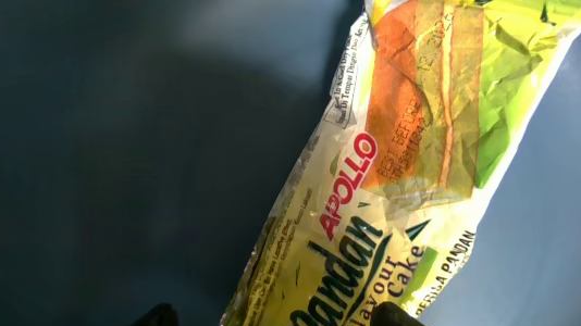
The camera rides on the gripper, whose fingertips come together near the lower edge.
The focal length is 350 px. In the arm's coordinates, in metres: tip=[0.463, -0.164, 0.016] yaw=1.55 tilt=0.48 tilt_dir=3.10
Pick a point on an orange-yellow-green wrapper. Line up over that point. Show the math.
Orange-yellow-green wrapper: pixel (449, 63)
Going straight down, the gripper lands at: (268, 321)
Gap right in the picture ≈ 0.045 m
Gap up in the picture ≈ 0.067 m
Picture right, in the arm's axes = (cos(yaw), sin(yaw)) = (cos(1.55), sin(1.55)) = (0.021, 1.000)
Picture up, in the arm's axes = (-sin(yaw), cos(yaw)) = (-1.000, 0.021)
Move = gap right × picture right + gap up × picture up = 0.045 × (0.021, 1.000) + 0.067 × (-1.000, 0.021) = (-0.066, 0.046) m
Target = tip + move = (0.463, -0.164) + (-0.066, 0.046) = (0.397, -0.118) m
Distance to move = √((-0.066)² + 0.046²) = 0.080 m
Lined up before moving (within 0.02 m)? 0.080 ≥ 0.02, so no
